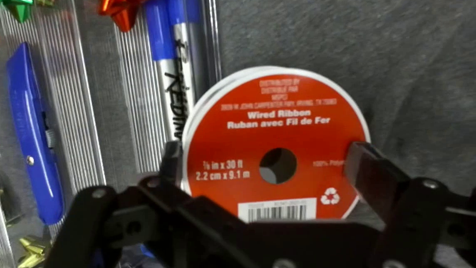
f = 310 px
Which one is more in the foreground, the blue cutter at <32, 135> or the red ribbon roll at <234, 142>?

The red ribbon roll.

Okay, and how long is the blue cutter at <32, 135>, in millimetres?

133 millimetres.

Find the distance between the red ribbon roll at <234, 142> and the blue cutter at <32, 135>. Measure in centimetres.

15.7 centimetres.

